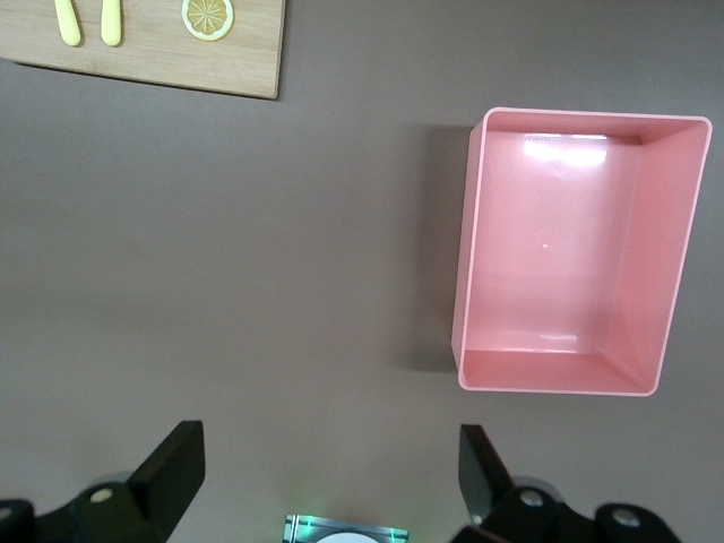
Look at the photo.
<question>distance from camera to point column 420, row 235, in millimeters? A rough figure will do. Digits only.</question>
<answer>581</answer>
<question>How far does point column 490, row 37 sit from point column 79, row 472, in millimeters? A rough figure will do. Digits only.</question>
<answer>851</answer>
<question>Is point column 179, row 515 further away from the camera than point column 490, row 37? True or false?</question>
<answer>False.</answer>
<question>What's the camera's distance to point column 704, row 143, in millimeters? A rough figure will do. Digits only.</question>
<answer>457</answer>
